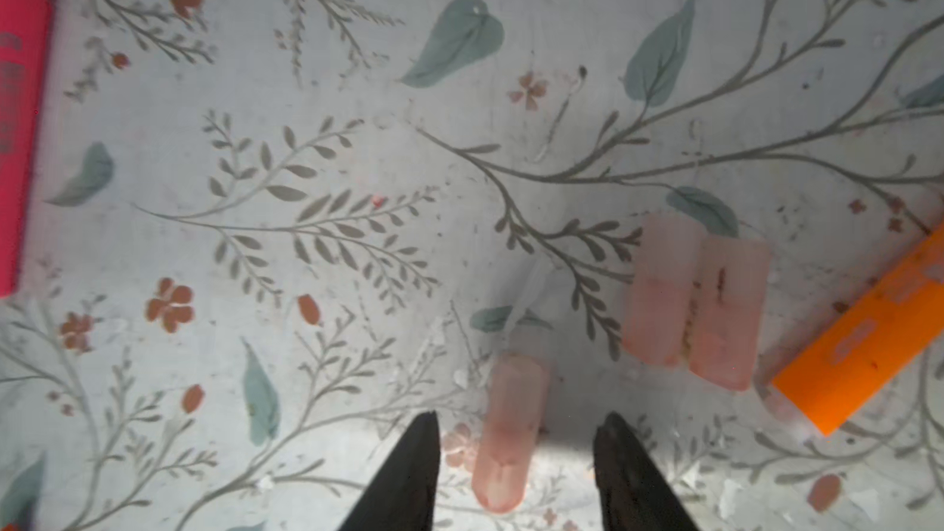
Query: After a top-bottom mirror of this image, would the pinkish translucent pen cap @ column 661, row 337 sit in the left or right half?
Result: Right.
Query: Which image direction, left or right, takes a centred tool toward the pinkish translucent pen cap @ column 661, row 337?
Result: Right.
